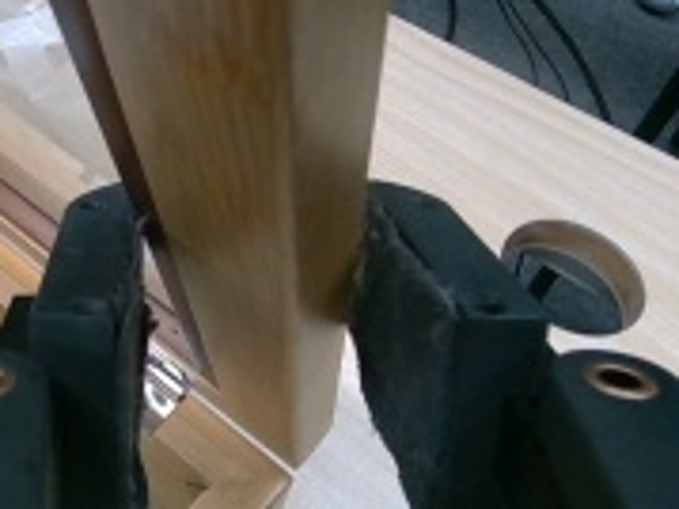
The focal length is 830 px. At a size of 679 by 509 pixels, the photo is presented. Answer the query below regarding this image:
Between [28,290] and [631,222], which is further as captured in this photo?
[631,222]

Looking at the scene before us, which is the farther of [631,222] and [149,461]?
[631,222]

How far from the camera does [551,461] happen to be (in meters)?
0.073

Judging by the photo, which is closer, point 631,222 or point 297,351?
point 297,351

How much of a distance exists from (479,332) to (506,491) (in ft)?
0.055

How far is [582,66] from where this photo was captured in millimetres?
1447

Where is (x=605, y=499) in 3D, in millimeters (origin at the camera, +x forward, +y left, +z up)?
(63, -18, -17)

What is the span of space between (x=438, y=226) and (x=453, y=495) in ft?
0.089

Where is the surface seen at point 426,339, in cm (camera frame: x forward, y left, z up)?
(8.1, -0.8, -0.8)

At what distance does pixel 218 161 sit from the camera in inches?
2.86

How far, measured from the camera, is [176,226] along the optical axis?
0.090m

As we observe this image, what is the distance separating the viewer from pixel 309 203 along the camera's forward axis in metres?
0.074

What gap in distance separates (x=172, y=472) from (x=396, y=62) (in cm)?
24.5

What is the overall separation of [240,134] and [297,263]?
0.018m

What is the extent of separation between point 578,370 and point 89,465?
0.043m

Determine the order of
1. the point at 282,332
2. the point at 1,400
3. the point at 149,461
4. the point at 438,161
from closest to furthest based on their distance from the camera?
the point at 1,400, the point at 282,332, the point at 149,461, the point at 438,161

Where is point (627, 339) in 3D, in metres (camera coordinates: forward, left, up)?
(0.303, -0.094, -0.028)

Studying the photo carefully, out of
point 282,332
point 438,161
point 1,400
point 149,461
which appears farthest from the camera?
point 438,161

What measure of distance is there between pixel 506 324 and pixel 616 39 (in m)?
1.554

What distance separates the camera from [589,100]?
140.2 cm

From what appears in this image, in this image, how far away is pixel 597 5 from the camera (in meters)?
1.568

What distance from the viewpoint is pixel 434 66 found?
374 millimetres

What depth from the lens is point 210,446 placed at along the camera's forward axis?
169mm
